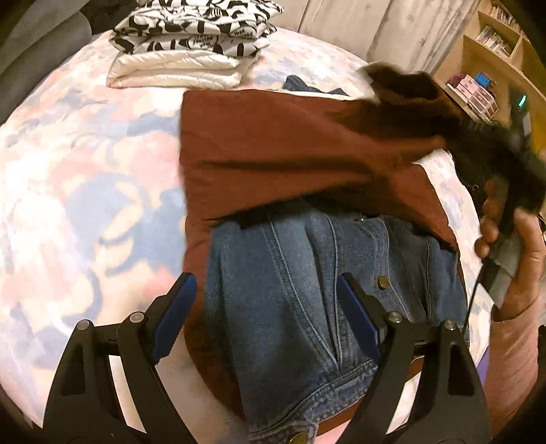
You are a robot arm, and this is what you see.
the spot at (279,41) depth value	68.0 cm
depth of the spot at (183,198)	22.3 cm
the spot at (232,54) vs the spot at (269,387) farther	the spot at (232,54)
